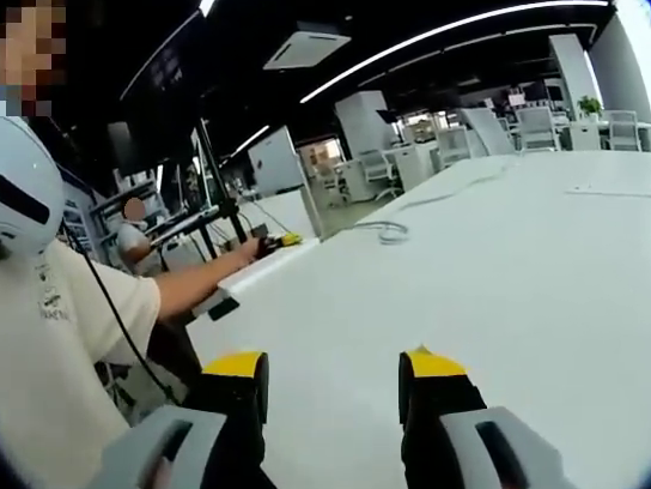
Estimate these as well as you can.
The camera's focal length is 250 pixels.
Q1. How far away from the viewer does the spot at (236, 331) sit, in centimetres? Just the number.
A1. 29.9

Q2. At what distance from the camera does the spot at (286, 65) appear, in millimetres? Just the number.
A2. 2891

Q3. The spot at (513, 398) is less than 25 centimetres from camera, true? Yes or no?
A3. yes

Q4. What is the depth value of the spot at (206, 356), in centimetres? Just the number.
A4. 26.0

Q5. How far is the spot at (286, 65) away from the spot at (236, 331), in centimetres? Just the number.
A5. 372.8

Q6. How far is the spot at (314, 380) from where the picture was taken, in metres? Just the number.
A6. 0.188

